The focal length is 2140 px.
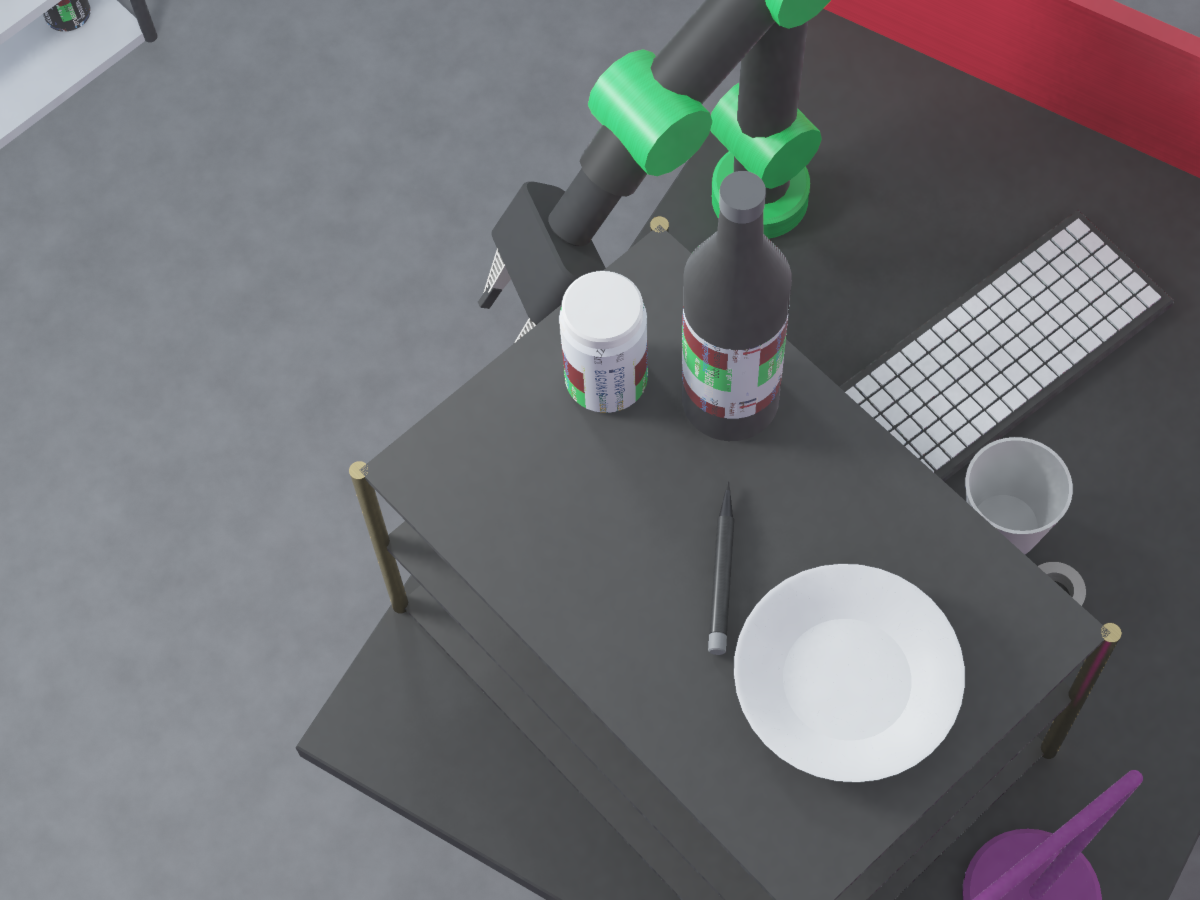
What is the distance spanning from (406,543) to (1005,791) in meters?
0.550

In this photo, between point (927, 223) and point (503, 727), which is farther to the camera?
point (927, 223)

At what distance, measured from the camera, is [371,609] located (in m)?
2.618

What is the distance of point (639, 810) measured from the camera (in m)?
1.679

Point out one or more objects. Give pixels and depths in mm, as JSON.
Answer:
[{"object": "plate", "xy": [849, 672], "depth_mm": 1569}, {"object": "cup", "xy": [1019, 489], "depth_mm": 1928}]

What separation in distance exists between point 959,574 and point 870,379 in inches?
16.10

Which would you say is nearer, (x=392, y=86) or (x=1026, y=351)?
(x=1026, y=351)

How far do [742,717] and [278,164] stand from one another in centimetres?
155.3

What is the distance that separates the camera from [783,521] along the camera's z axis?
1.627 m

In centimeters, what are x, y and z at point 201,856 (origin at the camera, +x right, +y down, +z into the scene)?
(-46.3, 47.2, 249.3)

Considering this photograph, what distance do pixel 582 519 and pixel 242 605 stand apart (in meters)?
1.089

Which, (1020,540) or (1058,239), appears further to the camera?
(1058,239)

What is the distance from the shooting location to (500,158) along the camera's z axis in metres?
2.891

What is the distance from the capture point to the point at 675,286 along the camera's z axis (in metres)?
1.717

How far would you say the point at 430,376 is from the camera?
9.031ft

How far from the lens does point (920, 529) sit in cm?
162.1

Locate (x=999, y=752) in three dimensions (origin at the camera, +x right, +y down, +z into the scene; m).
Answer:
(0.315, 0.238, 1.690)

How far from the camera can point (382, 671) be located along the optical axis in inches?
74.42
